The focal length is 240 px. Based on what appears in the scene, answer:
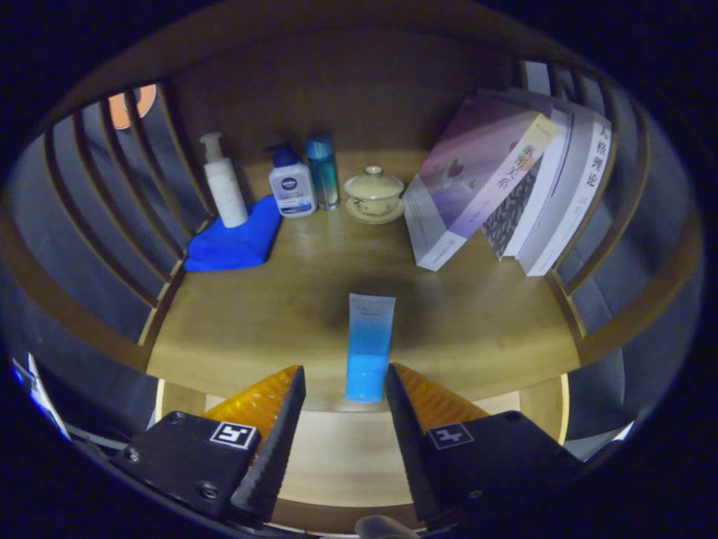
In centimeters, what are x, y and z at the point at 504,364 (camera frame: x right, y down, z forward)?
(14.5, 10.6, 18.8)

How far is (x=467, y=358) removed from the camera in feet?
0.65

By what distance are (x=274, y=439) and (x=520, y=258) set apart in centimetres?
33.8

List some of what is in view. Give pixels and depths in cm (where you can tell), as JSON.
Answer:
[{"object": "saucer", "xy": [375, 220], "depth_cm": 33.3}, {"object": "open drawer", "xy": [336, 457]}, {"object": "blue cloth", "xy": [235, 241], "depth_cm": 30.2}, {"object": "white pump bottle", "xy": [223, 183], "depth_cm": 29.4}, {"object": "blue cap", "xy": [283, 156], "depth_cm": 27.6}, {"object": "wooden countertop", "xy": [269, 314], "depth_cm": 24.6}]

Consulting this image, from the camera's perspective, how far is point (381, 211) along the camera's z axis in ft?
1.05

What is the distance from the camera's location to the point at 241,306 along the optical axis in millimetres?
255

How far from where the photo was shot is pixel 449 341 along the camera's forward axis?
213 mm

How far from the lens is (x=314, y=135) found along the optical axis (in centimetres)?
28.8

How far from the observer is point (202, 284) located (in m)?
0.28

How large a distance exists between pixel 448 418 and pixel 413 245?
245 mm

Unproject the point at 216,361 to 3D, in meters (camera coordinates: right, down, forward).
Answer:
(-0.151, 0.111, 0.205)

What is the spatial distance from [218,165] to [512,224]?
407mm

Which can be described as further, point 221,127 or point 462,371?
point 221,127

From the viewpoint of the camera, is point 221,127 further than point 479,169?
Yes

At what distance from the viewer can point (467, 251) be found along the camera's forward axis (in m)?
0.30

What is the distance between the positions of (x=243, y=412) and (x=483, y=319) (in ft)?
0.78

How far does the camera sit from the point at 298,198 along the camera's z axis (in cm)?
33.5
